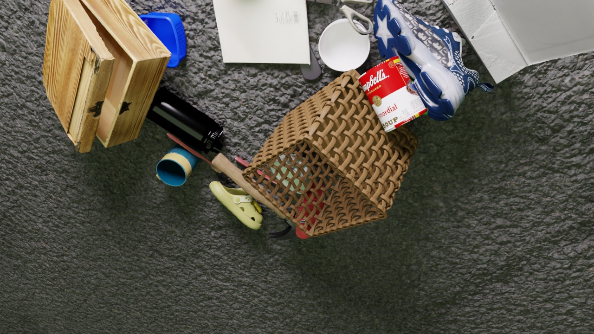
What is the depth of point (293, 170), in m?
1.038
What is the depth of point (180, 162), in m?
1.086
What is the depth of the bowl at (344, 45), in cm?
88.4
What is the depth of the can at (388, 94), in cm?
80.4
